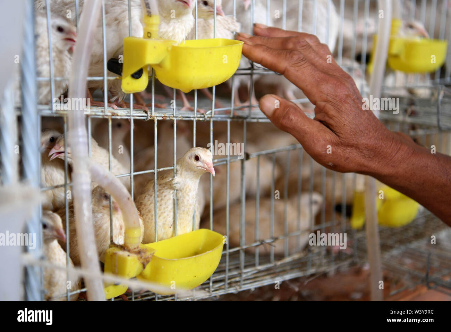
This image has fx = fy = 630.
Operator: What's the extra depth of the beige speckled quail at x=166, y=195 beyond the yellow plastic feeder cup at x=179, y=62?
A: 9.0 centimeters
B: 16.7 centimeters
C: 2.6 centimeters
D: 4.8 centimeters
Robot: A
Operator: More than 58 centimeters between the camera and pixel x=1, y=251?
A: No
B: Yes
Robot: A
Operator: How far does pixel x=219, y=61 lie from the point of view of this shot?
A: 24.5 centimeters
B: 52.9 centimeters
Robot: B
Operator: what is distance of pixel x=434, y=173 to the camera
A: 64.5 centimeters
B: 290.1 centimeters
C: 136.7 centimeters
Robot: A
